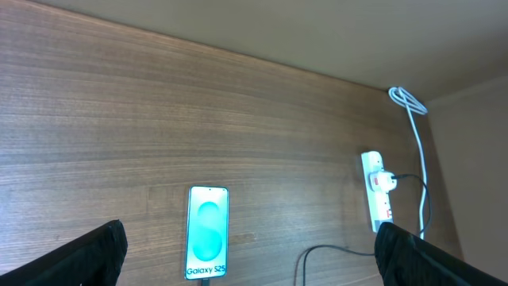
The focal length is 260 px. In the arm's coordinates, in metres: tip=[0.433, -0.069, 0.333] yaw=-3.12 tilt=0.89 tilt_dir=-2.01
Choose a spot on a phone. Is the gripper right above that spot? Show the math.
Phone: at (209, 198)
Spot straight below the gripper: (141, 227)
Offset right in the picture ≈ 0.102 m
Offset up in the picture ≈ 0.048 m
Picture right, in the arm's axes = (cos(yaw), sin(yaw)) = (cos(-3.12), sin(-3.12)) = (-1.000, -0.022)
Picture up, in the arm's axes = (-sin(yaw), cos(yaw)) = (0.022, -1.000)
Move = offset right · picture right + offset up · picture up = 0.102 · (-1.000, -0.022) + 0.048 · (0.022, -1.000) = (-0.101, -0.050) m
Goal = tip + move = (0.433, -0.069) + (-0.101, -0.050) = (0.332, -0.119) m
Distance to move = √((-0.101)² + (-0.050)²) = 0.113 m
Lined up (within 0.02 m)? 0.113 ≥ 0.02, so no
